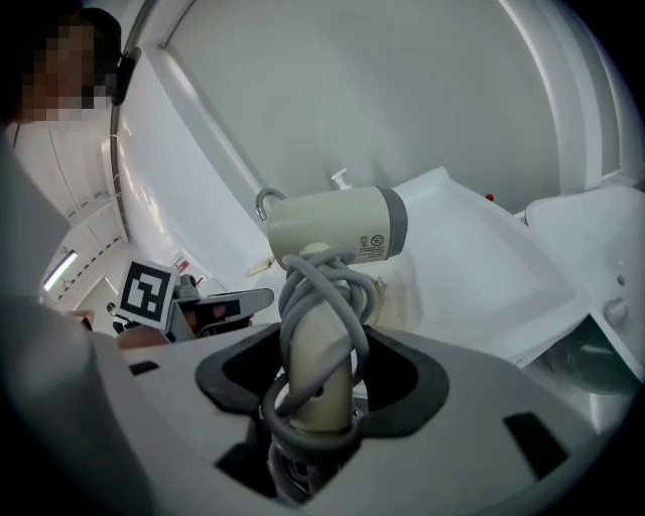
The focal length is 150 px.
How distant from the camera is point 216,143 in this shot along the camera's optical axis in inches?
23.08

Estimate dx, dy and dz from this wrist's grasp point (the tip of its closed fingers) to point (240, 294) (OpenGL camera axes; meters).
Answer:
(-0.094, 0.001, -0.066)

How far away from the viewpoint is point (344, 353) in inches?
2.96

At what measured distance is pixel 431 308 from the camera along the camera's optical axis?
177 mm

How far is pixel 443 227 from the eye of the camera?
10.46 inches

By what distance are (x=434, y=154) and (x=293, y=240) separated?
666 millimetres

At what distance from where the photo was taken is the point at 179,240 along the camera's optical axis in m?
1.08

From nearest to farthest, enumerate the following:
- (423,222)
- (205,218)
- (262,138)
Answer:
(423,222), (262,138), (205,218)

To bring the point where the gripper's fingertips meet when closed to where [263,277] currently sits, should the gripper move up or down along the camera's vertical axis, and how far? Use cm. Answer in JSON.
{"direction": "down", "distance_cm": 6.3}

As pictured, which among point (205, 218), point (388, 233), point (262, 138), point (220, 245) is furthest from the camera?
point (220, 245)

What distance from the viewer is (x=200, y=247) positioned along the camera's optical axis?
40.09 inches

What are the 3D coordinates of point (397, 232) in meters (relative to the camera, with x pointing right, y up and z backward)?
(0.065, 0.018, -0.121)

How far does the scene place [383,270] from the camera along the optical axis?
435 millimetres

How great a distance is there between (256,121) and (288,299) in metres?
0.82

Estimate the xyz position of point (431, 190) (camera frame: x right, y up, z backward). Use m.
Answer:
(0.343, 0.193, -0.394)

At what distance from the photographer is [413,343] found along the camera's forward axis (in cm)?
6.6

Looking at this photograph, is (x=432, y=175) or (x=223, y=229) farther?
(x=223, y=229)

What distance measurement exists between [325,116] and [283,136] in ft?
0.65

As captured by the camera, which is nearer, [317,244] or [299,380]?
[299,380]

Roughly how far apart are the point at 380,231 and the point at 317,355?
0.10 m

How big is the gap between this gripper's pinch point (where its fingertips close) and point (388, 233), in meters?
0.09

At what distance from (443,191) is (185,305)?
1.935ft

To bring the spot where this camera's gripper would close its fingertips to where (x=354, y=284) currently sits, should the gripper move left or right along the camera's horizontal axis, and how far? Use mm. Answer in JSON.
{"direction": "right", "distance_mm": 28}

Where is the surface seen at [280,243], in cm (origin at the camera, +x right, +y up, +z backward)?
(-3.6, 0.8, -13.0)

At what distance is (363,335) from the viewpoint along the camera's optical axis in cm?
8.1

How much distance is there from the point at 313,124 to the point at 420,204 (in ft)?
1.65

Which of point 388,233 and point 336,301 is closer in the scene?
point 336,301
